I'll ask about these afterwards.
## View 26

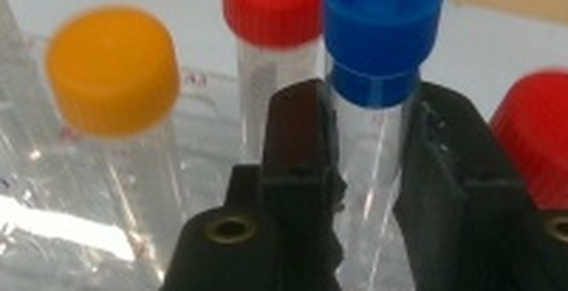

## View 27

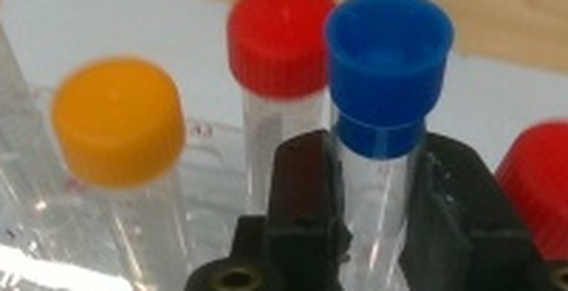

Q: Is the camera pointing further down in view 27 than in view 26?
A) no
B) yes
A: A) no
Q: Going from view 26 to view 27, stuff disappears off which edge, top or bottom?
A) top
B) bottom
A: B) bottom
